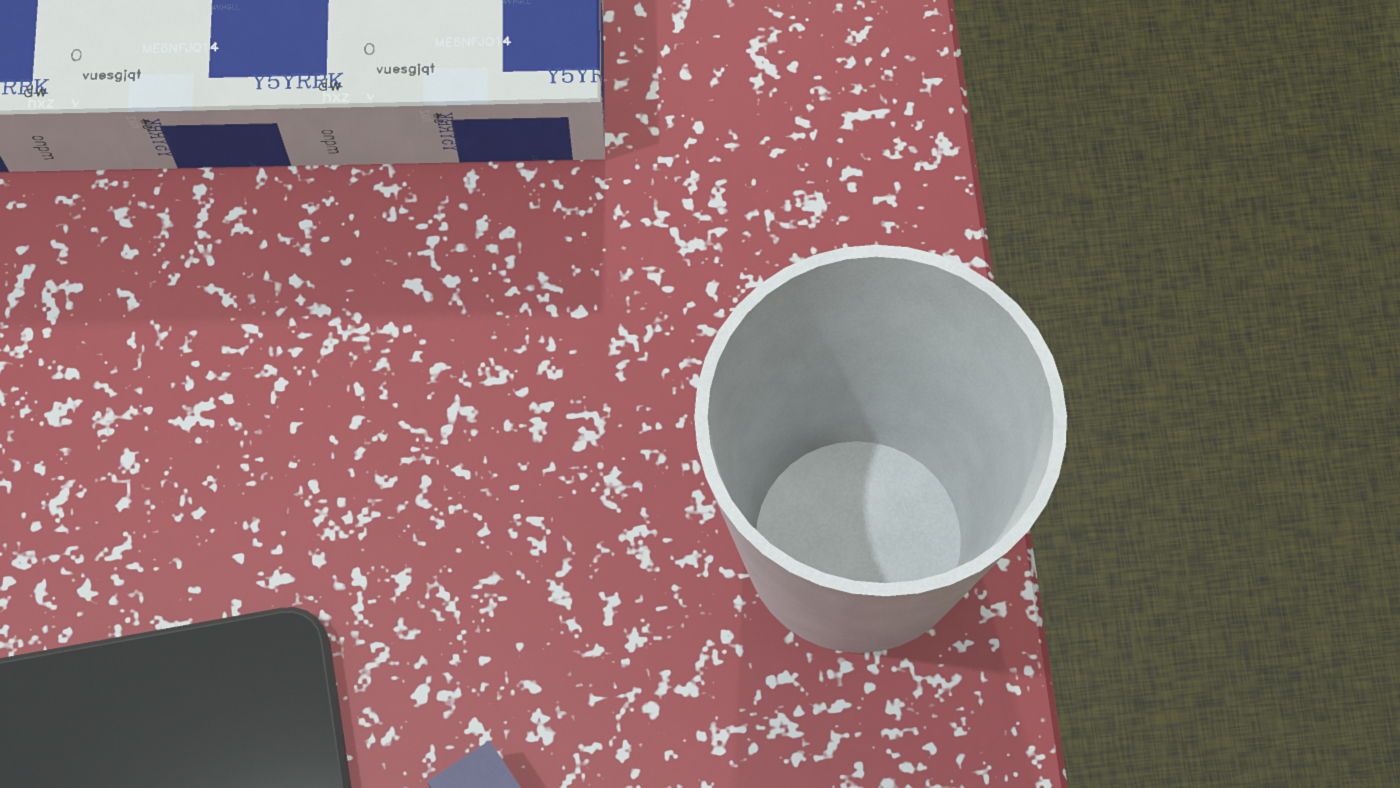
| distance camera to point column 283, row 666 | 703 millimeters. |
| point column 919, row 506 depth value | 721 millimeters. |
| depth order the cup at column 877, row 439 vs point column 1019, row 294 - farther | Point column 1019, row 294. |
| closer to viewer point column 777, row 448 vs point column 1255, row 591 | Point column 777, row 448. |
| point column 189, row 748 observed depth | 695 millimeters. |
| point column 177, row 433 camera range | 733 millimeters. |
| straight-line distance the cup at column 877, row 439 to point column 919, row 506 | 21 millimeters. |
